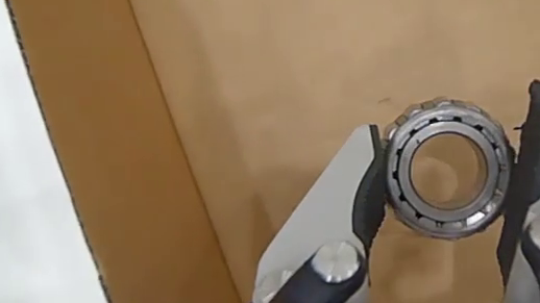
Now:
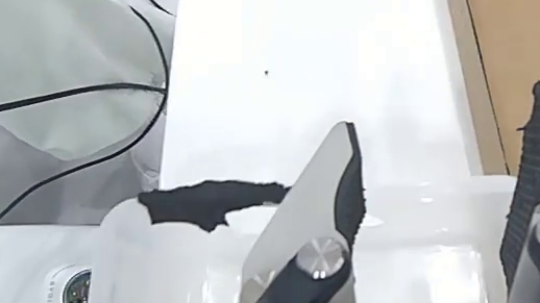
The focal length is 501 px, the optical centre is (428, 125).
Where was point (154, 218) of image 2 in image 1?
out of view
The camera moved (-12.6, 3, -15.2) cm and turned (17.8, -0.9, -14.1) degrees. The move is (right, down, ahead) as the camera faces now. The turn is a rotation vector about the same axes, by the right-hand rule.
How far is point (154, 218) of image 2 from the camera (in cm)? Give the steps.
Match in image 1: out of view, so can't triangulate
Estimated depth ≈ 22.6 cm
